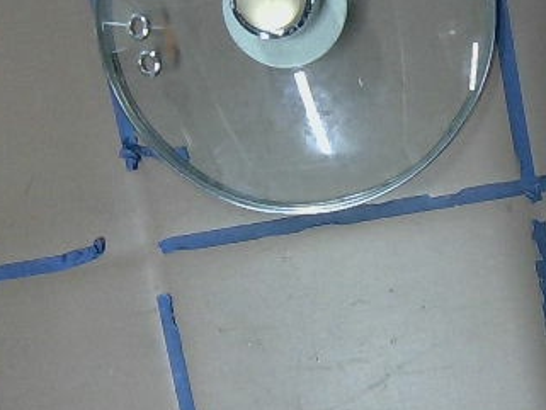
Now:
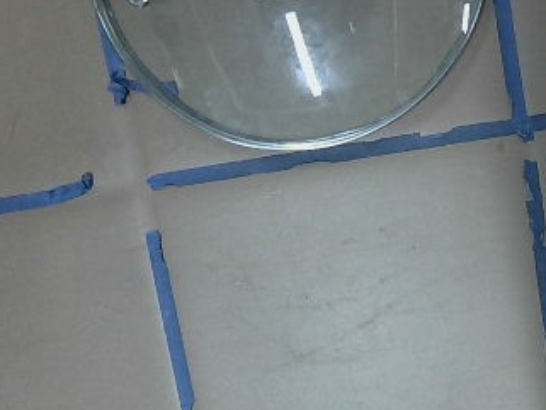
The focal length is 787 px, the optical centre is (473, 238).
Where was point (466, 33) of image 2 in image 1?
[474, 96]
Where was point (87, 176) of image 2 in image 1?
[99, 240]
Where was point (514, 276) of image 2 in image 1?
[524, 335]
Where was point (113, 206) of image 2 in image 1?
[125, 270]
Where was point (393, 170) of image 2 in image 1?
[403, 232]
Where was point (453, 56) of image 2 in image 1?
[461, 120]
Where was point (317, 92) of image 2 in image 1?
[327, 157]
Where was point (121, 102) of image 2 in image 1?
[133, 168]
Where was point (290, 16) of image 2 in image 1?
[300, 84]
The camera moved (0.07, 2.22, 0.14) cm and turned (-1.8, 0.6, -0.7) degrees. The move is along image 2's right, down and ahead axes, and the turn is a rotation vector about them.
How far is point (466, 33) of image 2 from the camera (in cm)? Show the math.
In image 1: (474, 96)
Lens distortion: small
Corrected for the turn = (474, 96) rotated by (1.8, -0.6, 0.7) degrees = (468, 70)
Disparity in y = 70 − 33 = 37 px
Pixels from centre = 70 − 238 = -168 px
Depth = (focal length × move down − pixels from centre × move ahead) ÷ disparity = (787 × 2.22 − (-168) × 0.14) ÷ 37 = (1747.14 − (-23.52)) ÷ 37 = 1770.66 ÷ 37 = 47.9 cm
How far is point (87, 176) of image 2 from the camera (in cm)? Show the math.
In image 1: (99, 240)
Lens distortion: small
Corrected for the turn = (99, 240) rotated by (1.8, -0.6, 0.7) degrees = (89, 211)
Disparity in y = 211 − 176 = 35 px
Pixels from centre = 211 − 238 = -27 px
Depth = (focal length × move down − pixels from centre × move ahead) ÷ disparity = (787 × 2.22 − (-27) × 0.14) ÷ 35 = (1747.14 − (-3.78)) ÷ 35 = 1750.92 ÷ 35 = 50.0 cm
